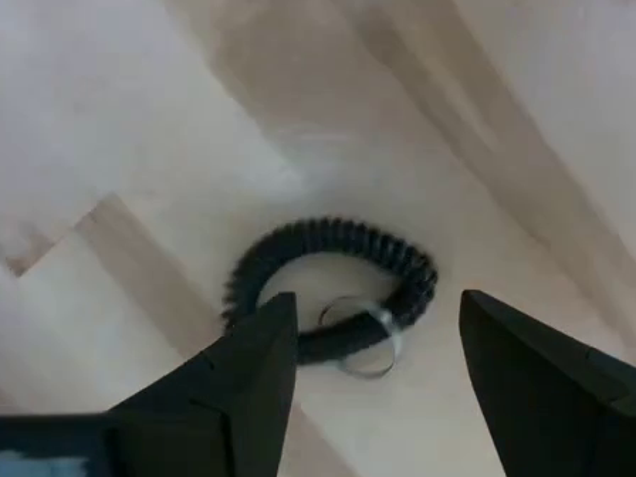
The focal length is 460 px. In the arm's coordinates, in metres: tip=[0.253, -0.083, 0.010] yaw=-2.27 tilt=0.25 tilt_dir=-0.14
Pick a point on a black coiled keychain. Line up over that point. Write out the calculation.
Black coiled keychain: pixel (332, 274)
Where the gripper would land: (390, 299)
Error right in the picture ≈ -0.015 m
Error up in the picture ≈ 0.006 m
Picture right, in the arm's axes = (cos(yaw), sin(yaw)) = (cos(-2.27), sin(-2.27)) = (-0.644, -0.765)
Picture up, in the arm's axes = (-sin(yaw), cos(yaw)) = (0.765, -0.644)
Move = error right × picture right + error up × picture up = -0.015 × (-0.644, -0.765) + 0.006 × (0.765, -0.644) = (0.014, 0.008) m
Target = tip + move = (0.253, -0.083) + (0.014, 0.008) = (0.267, -0.075) m
Length of the move = √(0.014² + 0.008²) = 0.016 m
Already lined up (within 0.02 m)? 0.016 < 0.02, so yes
